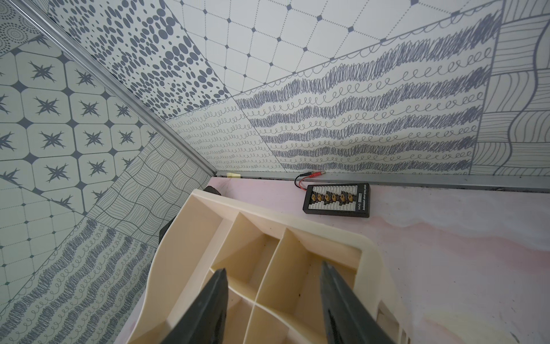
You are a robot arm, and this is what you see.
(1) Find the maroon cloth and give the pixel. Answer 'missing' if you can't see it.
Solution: missing
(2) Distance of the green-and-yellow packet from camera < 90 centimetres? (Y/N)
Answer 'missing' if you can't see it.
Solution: missing
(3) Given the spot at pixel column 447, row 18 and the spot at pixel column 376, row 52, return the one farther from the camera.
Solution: spot at pixel column 376, row 52
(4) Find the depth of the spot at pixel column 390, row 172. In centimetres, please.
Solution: 43.0
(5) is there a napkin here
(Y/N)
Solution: N
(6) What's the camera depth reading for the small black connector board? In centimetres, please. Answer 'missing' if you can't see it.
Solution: 42.6
